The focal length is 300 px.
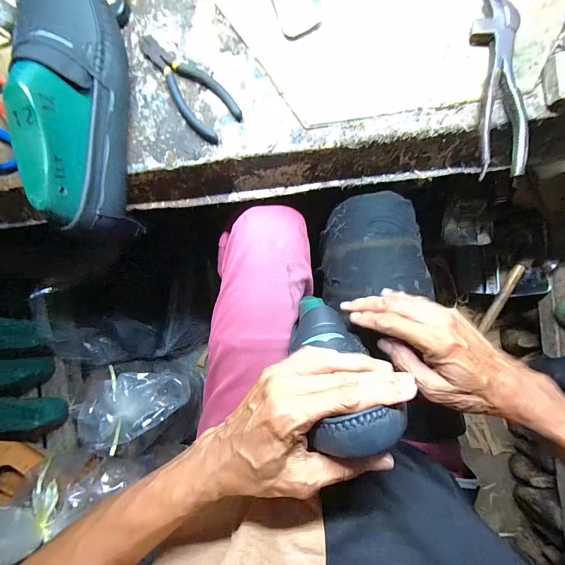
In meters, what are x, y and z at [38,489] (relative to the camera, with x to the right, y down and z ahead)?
(-0.481, 0.408, 0.585)

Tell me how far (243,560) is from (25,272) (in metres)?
0.73

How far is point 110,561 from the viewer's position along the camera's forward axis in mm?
240

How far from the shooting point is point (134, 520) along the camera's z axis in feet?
0.82

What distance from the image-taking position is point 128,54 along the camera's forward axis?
0.36m

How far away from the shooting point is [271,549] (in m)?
0.25

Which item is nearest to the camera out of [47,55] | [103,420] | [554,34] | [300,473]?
[300,473]

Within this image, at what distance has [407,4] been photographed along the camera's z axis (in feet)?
1.12

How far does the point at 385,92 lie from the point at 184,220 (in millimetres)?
546

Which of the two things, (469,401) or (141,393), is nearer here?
(469,401)

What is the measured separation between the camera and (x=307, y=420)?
0.21 meters

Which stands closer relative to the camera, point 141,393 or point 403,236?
point 403,236

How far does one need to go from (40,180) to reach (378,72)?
1.197 feet

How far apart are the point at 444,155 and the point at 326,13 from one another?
0.716 ft

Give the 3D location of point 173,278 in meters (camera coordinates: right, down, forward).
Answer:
(-0.288, -0.011, 0.782)

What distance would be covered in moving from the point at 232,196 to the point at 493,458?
40.41 inches

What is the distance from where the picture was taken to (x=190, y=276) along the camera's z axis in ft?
2.59

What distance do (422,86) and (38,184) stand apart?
403mm

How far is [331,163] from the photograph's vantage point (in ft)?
1.26

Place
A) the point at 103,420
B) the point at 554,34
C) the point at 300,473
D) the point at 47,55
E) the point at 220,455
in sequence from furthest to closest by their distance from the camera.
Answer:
the point at 103,420
the point at 554,34
the point at 47,55
the point at 220,455
the point at 300,473

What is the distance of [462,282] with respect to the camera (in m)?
0.80

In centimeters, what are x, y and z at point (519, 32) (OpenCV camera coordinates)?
(25.9, -27.3, 32.4)

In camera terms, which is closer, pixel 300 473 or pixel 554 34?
pixel 300 473
